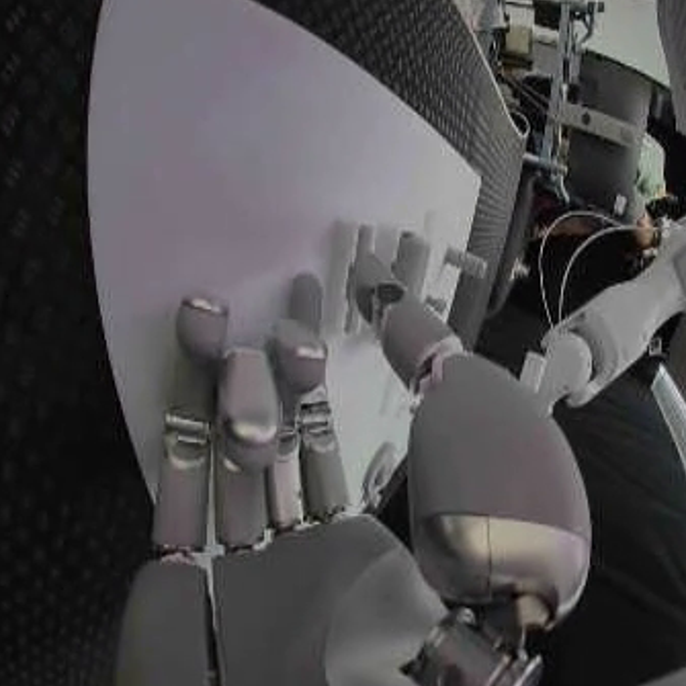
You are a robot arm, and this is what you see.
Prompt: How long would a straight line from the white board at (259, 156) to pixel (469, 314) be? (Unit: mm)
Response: 507 mm

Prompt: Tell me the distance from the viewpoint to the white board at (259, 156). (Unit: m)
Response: 0.097 m

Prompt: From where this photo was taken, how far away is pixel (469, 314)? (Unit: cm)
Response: 51.6 cm

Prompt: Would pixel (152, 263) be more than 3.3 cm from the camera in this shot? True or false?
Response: true

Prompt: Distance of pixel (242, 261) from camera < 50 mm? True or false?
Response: false

